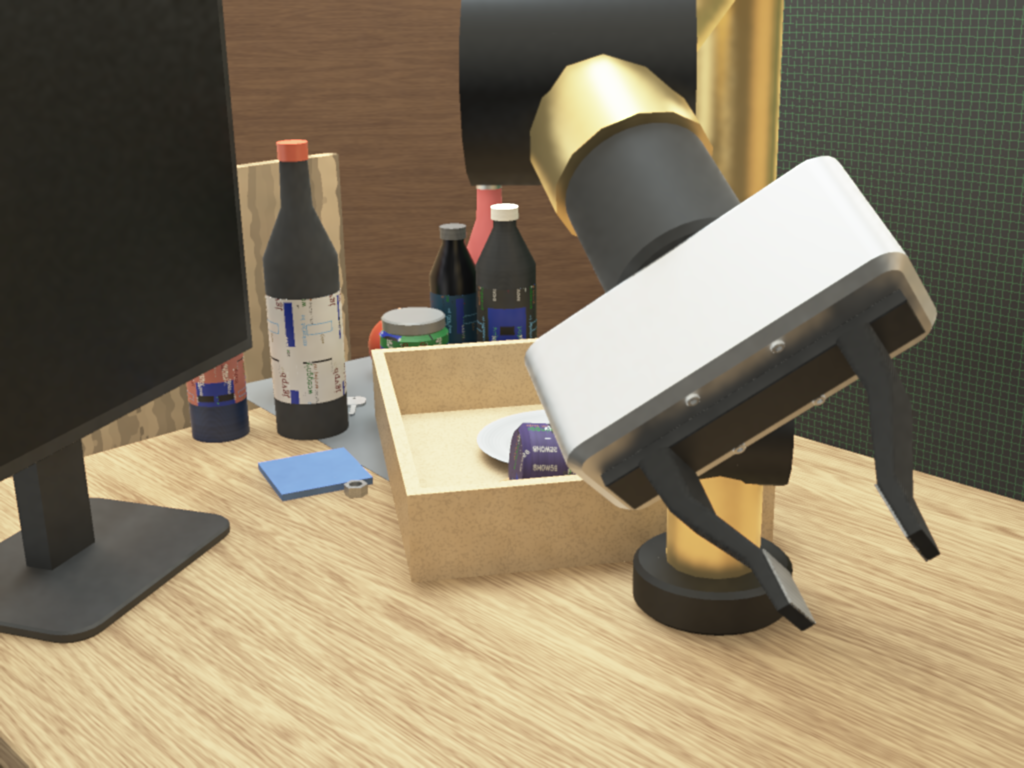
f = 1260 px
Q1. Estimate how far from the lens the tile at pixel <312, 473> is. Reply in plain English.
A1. Estimated at 1.20 m.

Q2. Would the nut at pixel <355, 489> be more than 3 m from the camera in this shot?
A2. No.

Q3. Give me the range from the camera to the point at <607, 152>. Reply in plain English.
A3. 0.49 m from the camera.

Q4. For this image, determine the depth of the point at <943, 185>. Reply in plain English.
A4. Estimated at 1.43 m.

